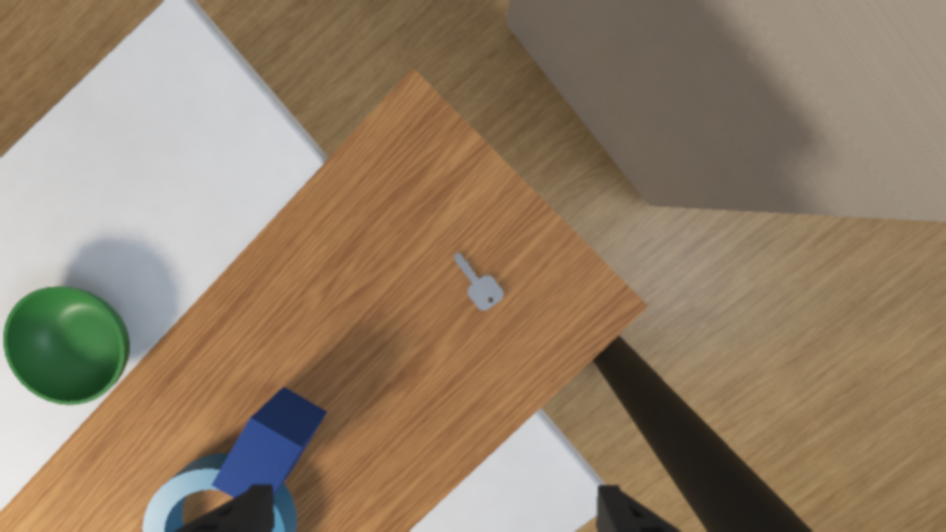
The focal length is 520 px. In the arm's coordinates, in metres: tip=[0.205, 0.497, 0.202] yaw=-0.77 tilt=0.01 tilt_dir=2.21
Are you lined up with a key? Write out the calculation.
Key: pixel (481, 285)
Spot straight below the gripper: (468, 294)
Gap right in the image: about 0.010 m
Gap up in the image: about 0.007 m
Image right, in the arm's axes = (cos(yaw), sin(yaw)) = (cos(-0.77), sin(-0.77)) = (0.718, -0.696)
Image up, in the arm's axes = (-sin(yaw), cos(yaw)) = (0.696, 0.718)
Move = gap right * image right + gap up * image up = 0.010 * (0.718, -0.696) + 0.007 * (0.696, 0.718) = (0.012, -0.002) m
Goal = tip + move = (0.205, 0.497) + (0.012, -0.002) = (0.217, 0.495) m
Distance to move = sqrt(0.012^2 + (-0.002)^2) = 0.012 m
Lined up (within 0.02 m)? 0.012 < 0.02, so yes
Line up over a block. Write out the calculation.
Block: pixel (269, 444)
Spot straight below the gripper: (468, 294)
Gap right in the image: about -0.129 m
Gap up in the image: about -0.089 m
Image right, in the arm's axes = (cos(yaw), sin(yaw)) = (cos(-0.77), sin(-0.77)) = (0.718, -0.696)
Image up, in the arm's axes = (-sin(yaw), cos(yaw)) = (0.696, 0.718)
Move = gap right * image right + gap up * image up = -0.129 * (0.718, -0.696) + (-0.089) * (0.696, 0.718) = (-0.155, 0.026) m
Goal = tip + move = (0.205, 0.497) + (-0.155, 0.026) = (0.050, 0.523) m
Distance to move = sqrt((-0.155)^2 + 0.026^2) = 0.157 m
Already lined up (within 0.02 m)? 0.157 >= 0.02, so no
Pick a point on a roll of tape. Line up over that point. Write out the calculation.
Roll of tape: pixel (201, 478)
Spot straight below the gripper: (468, 294)
Gap right in the image: about -0.196 m
Gap up in the image: about -0.133 m
Image right, in the arm's axes = (cos(yaw), sin(yaw)) = (cos(-0.77), sin(-0.77)) = (0.718, -0.696)
Image up, in the arm's axes = (-sin(yaw), cos(yaw)) = (0.696, 0.718)
Move = gap right * image right + gap up * image up = -0.196 * (0.718, -0.696) + (-0.133) * (0.696, 0.718) = (-0.233, 0.041) m
Goal = tip + move = (0.205, 0.497) + (-0.233, 0.041) = (-0.028, 0.538) m
Distance to move = sqrt((-0.233)^2 + 0.041^2) = 0.237 m
Already lined up (within 0.02 m)? 0.237 >= 0.02, so no
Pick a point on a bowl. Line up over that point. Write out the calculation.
Bowl: pixel (65, 345)
Spot straight below the gripper: (468, 294)
Gap right in the image: about -0.304 m
Gap up in the image: about -0.037 m
Image right, in the arm's axes = (cos(yaw), sin(yaw)) = (cos(-0.77), sin(-0.77)) = (0.718, -0.696)
Image up, in the arm's axes = (-sin(yaw), cos(yaw)) = (0.696, 0.718)
Move = gap right * image right + gap up * image up = -0.304 * (0.718, -0.696) + (-0.037) * (0.696, 0.718) = (-0.244, 0.185) m
Goal = tip + move = (0.205, 0.497) + (-0.244, 0.185) = (-0.039, 0.682) m
Distance to move = sqrt((-0.244)^2 + 0.185^2) = 0.306 m
Already lined up (within 0.02 m)? 0.306 >= 0.02, so no
